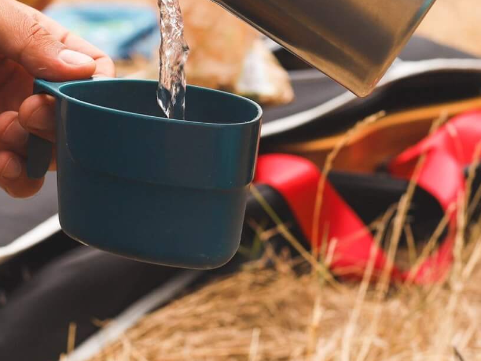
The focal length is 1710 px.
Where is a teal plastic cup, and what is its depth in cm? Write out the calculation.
Location: (150, 170)
Edges: (32, 136), (247, 201)
Size in pixels = sqrt((247 - 32)**2 + (201 - 136)**2) = 225 px
Physical size ~ 10.9 cm
Depth = focal length * physical size / size in pixels = 1710 * 10.9 / 225 = 82.8 cm
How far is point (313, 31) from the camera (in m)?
0.848
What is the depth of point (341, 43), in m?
0.846
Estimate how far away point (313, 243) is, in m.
1.333
